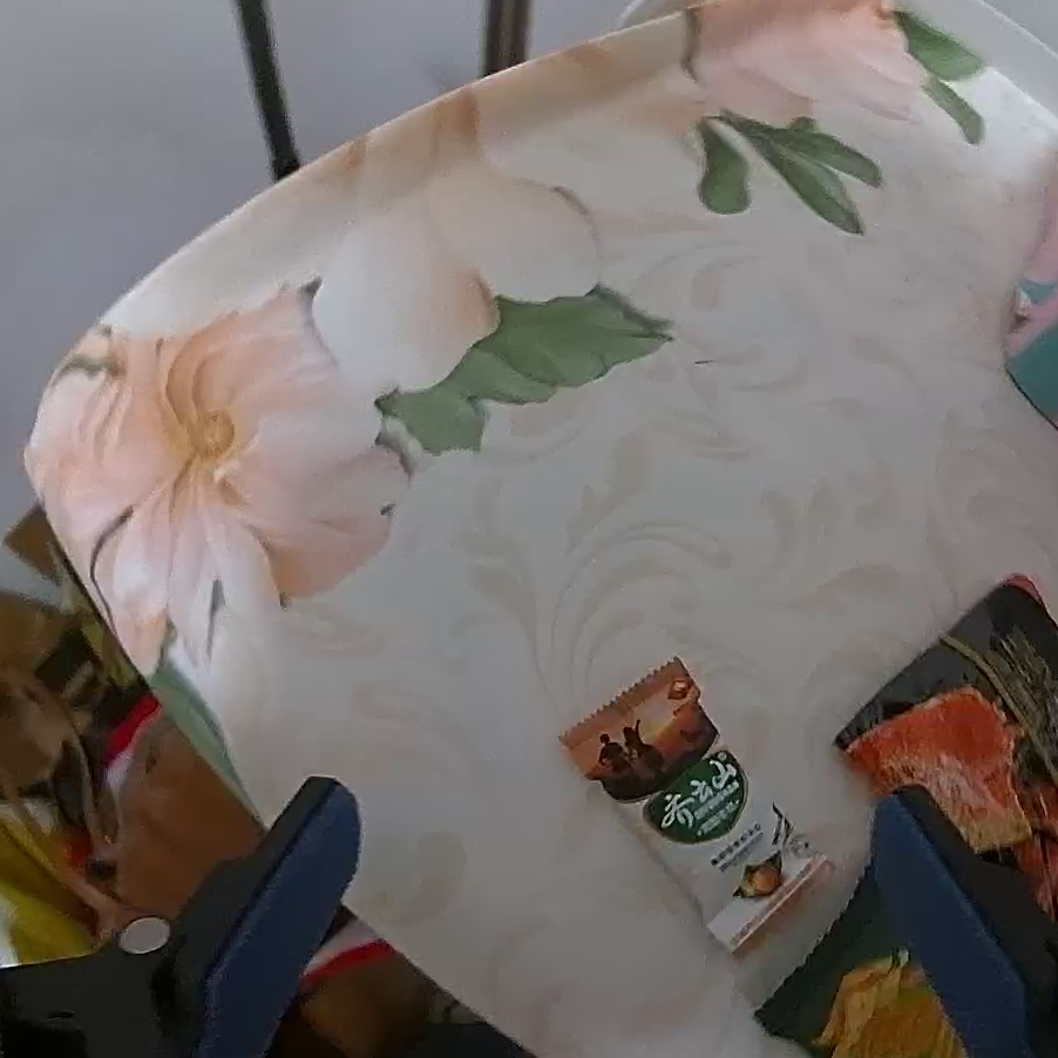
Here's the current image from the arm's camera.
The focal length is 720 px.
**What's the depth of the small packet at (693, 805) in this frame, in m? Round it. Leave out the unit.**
0.13

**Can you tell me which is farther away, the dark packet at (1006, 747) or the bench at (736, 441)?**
bench

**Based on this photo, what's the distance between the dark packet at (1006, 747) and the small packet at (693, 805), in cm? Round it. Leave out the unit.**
7

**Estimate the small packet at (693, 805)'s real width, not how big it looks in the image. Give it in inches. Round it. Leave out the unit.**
1

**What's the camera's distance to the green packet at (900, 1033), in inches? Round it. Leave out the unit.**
5

